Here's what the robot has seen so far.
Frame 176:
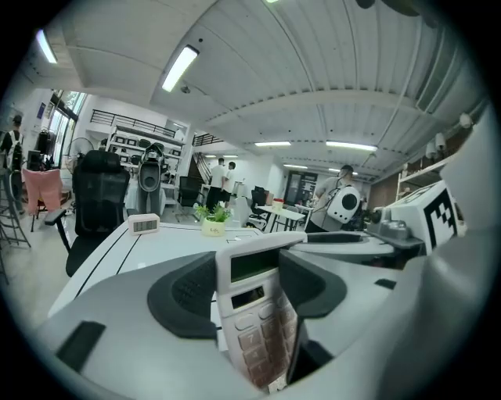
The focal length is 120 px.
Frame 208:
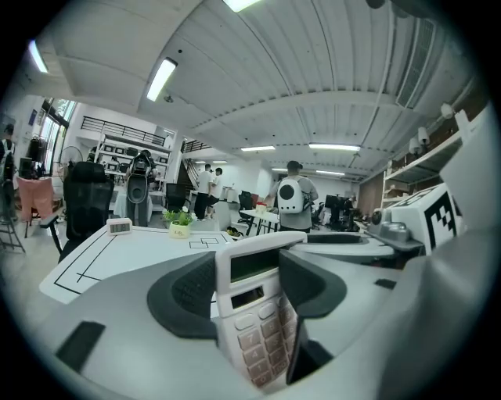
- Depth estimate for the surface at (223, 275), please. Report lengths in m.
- around 0.07 metres
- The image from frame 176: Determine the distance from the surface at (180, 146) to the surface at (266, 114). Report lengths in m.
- around 2.57 metres
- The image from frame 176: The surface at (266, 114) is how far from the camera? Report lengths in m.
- around 2.58 metres
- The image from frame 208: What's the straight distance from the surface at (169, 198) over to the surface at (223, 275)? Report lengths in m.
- around 2.78 metres
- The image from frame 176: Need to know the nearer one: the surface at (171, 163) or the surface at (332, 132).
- the surface at (332, 132)
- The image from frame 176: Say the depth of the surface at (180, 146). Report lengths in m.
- around 3.04 metres
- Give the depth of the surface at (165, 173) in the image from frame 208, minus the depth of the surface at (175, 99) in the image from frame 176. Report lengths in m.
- 0.96 metres
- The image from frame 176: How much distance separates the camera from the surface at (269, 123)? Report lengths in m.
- around 2.95 metres
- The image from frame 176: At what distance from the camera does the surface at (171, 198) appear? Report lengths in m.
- around 3.13 metres
